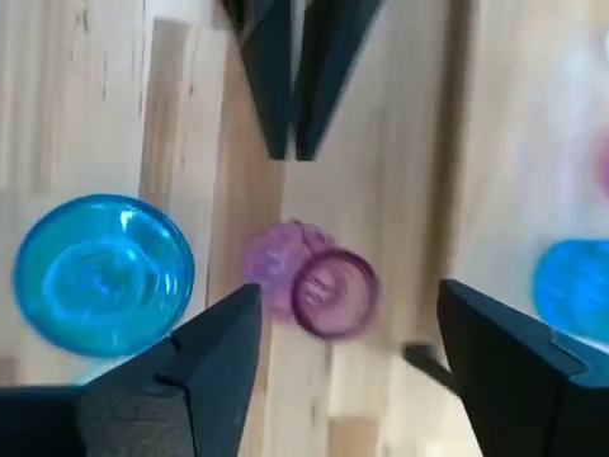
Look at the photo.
distance camera to point (314, 135) (mm): 121
depth of point (150, 229) (mm): 175
point (236, 392) depth from viewpoint (mm): 81
point (355, 20) camera distance (mm): 113
proximity winner point (480, 404) vs the small pink vase seen at (320, 286): point (480, 404)
